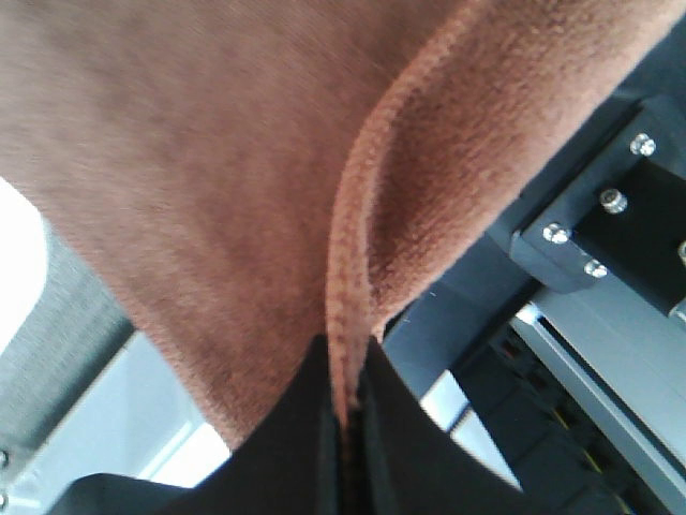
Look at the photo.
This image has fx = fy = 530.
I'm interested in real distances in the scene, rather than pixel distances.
What's the length of the vector from point (x=590, y=423) to point (x=661, y=146)? Reply in plain English. Just about 17.3 cm.
Of point (x=661, y=146) and point (x=513, y=297), which one is farther from the camera? Reply in plain English. Probably point (x=513, y=297).
How far from the camera would you say point (x=351, y=334) is? Reply in plain English. It's roughly 10.3 cm from the lens.
